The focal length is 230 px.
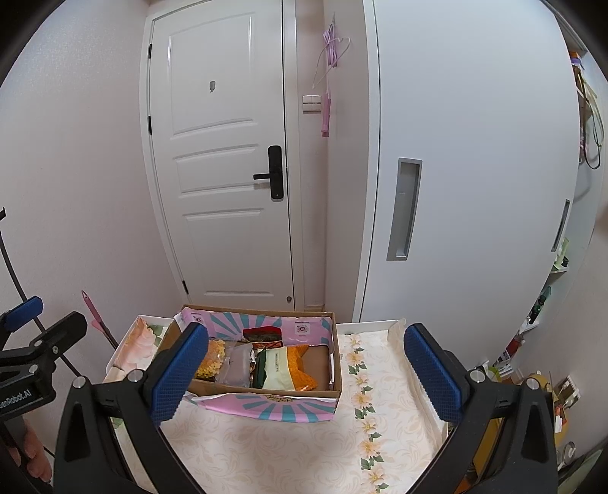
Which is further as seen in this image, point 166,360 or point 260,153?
point 260,153

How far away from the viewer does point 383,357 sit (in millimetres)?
440

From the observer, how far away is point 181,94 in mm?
852

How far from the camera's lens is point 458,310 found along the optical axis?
21.08 inches

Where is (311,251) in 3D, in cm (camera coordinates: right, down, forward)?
(3.8, -4.7, 132.9)

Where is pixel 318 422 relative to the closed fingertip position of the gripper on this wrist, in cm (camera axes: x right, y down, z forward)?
(2.3, 24.0, 19.6)

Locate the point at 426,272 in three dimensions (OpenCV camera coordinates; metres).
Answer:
(0.268, 0.029, 0.461)

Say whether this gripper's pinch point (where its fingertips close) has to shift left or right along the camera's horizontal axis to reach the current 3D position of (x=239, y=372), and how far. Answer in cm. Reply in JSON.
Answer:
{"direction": "left", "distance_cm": 11.7}

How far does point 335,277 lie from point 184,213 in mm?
927

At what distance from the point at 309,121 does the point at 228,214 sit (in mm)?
646

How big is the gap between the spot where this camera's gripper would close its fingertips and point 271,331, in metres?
0.329

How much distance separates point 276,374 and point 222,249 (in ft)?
3.559

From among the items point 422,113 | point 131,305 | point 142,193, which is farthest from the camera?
point 142,193

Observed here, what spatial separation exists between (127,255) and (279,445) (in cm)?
113.3

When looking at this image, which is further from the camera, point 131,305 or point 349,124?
point 131,305

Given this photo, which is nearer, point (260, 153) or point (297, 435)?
point (297, 435)

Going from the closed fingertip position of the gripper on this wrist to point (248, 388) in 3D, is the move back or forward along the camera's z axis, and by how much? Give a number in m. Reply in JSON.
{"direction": "forward", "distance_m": 0.157}

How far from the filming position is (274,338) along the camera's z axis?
439 millimetres

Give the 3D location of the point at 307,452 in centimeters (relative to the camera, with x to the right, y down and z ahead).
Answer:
(0.4, 30.5, 27.7)

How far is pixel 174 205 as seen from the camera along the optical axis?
3.822 feet

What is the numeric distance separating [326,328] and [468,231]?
36.8 centimetres

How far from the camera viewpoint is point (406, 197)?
0.375 m

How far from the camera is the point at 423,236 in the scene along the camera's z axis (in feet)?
1.361

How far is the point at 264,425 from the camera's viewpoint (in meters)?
0.320

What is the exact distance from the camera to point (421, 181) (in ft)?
1.178

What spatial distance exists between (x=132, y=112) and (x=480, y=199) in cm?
149.9

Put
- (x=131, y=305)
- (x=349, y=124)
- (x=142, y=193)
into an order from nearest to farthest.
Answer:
1. (x=349, y=124)
2. (x=131, y=305)
3. (x=142, y=193)
